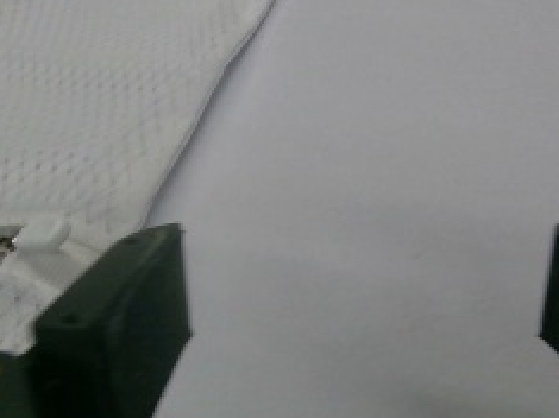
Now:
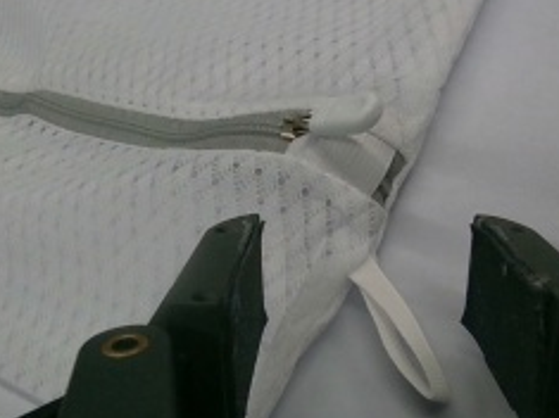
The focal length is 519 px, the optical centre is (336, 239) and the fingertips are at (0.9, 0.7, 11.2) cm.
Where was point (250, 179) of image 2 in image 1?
out of view
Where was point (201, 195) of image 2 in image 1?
out of view
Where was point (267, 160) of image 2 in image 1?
out of view
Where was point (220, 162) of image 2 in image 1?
out of view
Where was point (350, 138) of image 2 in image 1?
[58, 250]
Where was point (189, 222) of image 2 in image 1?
out of view
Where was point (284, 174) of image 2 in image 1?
out of view
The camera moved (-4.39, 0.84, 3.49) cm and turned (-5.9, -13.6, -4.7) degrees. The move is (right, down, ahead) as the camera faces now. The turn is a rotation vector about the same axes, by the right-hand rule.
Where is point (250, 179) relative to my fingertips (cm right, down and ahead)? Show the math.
Same point in image 1: out of view, so can't triangulate
Estimated depth: about 14.7 cm
Right of the camera = (x - centre x) * depth / focal length = (250 - 336) * 14.7 / 519 = -2.4 cm
Down from the camera = (y - centre y) * depth / focal length = (179 - 239) * 14.7 / 519 = -1.7 cm
From the fingertips = (right, down, depth) - fingertips = (-2.4, -1.7, 14.7) - (0.9, 0.7, 11.2) = (-3.3, -2.4, 3.5) cm
Between the fingers? no
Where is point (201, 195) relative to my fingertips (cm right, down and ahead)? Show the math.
Same point in image 1: out of view, so can't triangulate
Estimated depth: about 15.5 cm
Right of the camera = (x - centre x) * depth / focal length = (201 - 336) * 15.5 / 519 = -4.0 cm
Down from the camera = (y - centre y) * depth / focal length = (195 - 239) * 15.5 / 519 = -1.3 cm
From the fingertips = (right, down, depth) - fingertips = (-4.0, -1.3, 15.5) - (0.9, 0.7, 11.2) = (-4.9, -2.0, 4.3) cm
Between the fingers? no
